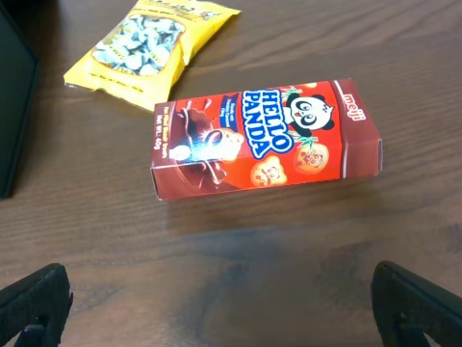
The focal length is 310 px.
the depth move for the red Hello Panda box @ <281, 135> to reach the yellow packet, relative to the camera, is farther
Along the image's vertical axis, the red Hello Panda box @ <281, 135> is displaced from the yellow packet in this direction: down.
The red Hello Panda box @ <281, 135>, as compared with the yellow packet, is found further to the right in the image.
